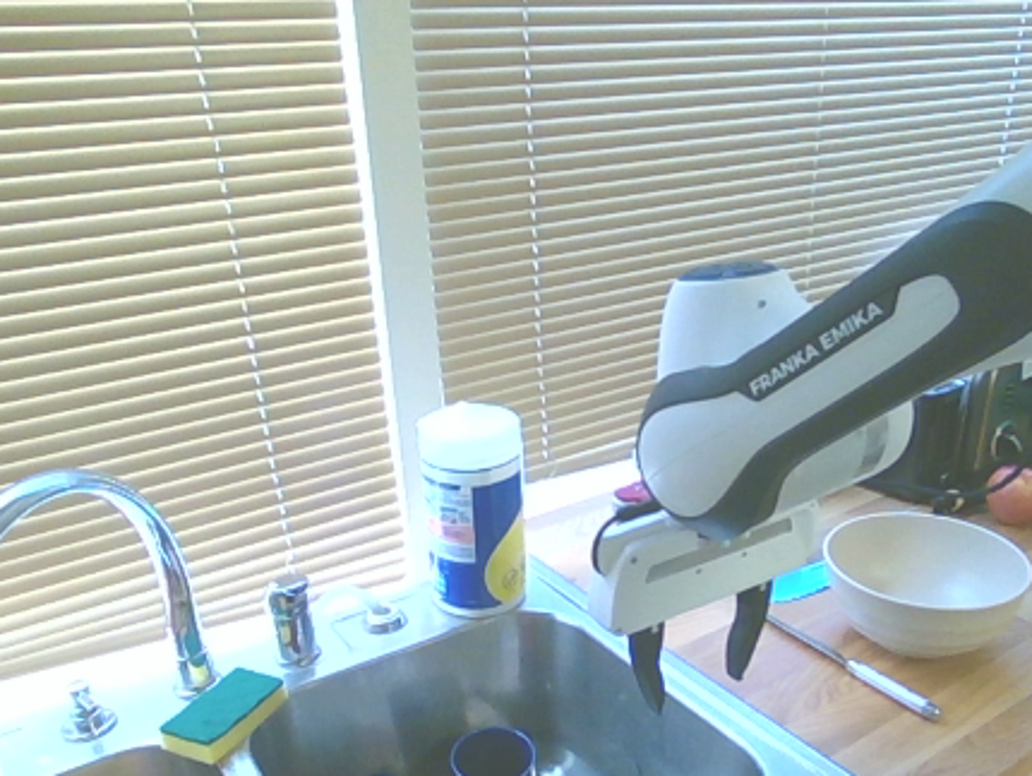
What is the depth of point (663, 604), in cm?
69.9
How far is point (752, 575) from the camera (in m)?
0.736
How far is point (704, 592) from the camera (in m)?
0.716
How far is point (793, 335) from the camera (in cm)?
46.9
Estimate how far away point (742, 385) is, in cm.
49.5
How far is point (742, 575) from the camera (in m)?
0.731
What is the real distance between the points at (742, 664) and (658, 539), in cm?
18.0
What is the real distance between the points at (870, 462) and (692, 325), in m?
0.141
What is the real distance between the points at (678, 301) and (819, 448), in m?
0.185
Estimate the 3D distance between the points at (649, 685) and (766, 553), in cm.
13.8
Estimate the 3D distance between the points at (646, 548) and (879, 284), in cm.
28.5
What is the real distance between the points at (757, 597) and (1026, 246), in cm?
41.9
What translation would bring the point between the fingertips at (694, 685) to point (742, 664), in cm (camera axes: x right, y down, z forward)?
4.0, -1.7, 0.3
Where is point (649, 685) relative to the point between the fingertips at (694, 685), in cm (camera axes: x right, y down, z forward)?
-4.3, -0.8, -3.6
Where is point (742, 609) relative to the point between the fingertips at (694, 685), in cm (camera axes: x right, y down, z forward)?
3.6, -6.5, -1.4
